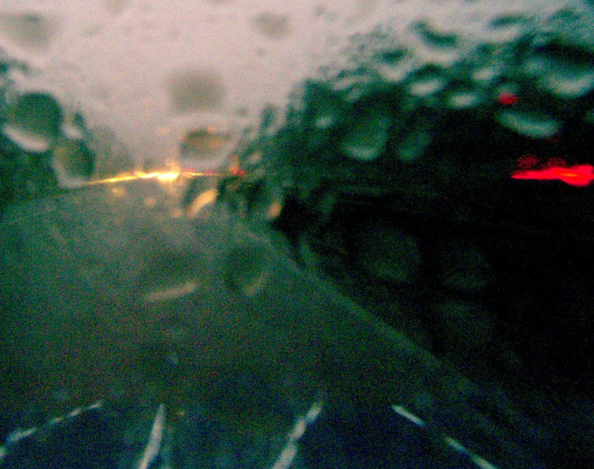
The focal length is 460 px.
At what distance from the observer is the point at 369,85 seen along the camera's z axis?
71816mm

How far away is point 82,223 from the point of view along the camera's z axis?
1435 cm

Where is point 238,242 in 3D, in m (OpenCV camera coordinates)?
(-1.37, 0.19, 10.48)

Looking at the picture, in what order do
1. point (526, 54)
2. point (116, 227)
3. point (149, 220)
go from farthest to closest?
point (526, 54) > point (116, 227) > point (149, 220)

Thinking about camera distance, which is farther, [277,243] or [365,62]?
[365,62]

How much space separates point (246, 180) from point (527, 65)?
223 feet

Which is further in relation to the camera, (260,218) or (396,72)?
(396,72)

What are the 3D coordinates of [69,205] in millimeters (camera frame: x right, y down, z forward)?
(-11971, -1350, 22149)

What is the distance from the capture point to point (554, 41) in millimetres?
49756

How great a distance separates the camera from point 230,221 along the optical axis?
1440 centimetres

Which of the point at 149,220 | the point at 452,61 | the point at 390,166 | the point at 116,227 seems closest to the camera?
the point at 149,220

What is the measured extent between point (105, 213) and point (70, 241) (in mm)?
7649

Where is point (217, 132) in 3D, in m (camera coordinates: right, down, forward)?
(-1.40, -1.79, 7.91)

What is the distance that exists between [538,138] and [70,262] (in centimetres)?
4133

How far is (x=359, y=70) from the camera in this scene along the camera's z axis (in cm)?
7064

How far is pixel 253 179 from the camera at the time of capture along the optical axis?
2273cm

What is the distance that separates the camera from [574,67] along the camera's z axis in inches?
1953

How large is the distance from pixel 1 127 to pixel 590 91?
198ft

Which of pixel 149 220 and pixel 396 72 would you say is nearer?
pixel 149 220

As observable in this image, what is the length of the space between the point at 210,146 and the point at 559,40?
52640 mm

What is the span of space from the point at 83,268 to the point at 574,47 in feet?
183

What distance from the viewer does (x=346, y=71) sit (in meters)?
70.5

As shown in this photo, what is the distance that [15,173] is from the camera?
53.5 m
